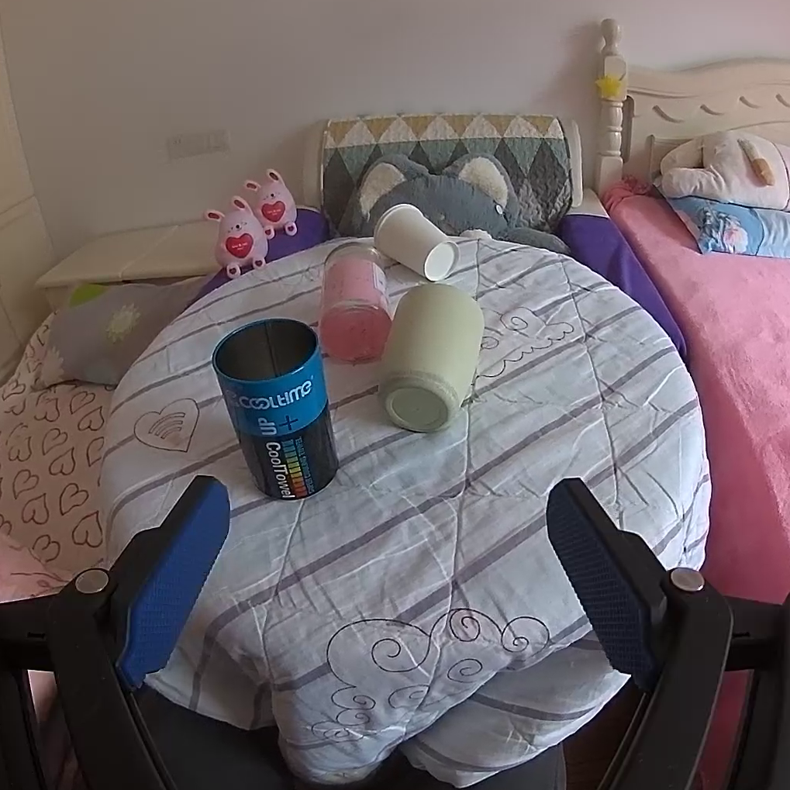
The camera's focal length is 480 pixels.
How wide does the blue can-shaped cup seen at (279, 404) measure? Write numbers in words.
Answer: sixty millimetres
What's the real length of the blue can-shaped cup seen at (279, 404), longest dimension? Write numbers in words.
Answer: one hundred twenty millimetres
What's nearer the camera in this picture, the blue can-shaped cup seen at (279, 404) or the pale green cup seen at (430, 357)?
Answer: the blue can-shaped cup
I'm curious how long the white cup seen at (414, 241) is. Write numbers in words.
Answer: one hundred six millimetres
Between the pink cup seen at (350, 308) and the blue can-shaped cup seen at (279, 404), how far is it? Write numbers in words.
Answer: one hundred sixty-two millimetres
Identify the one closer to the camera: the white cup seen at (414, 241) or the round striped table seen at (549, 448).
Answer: the round striped table
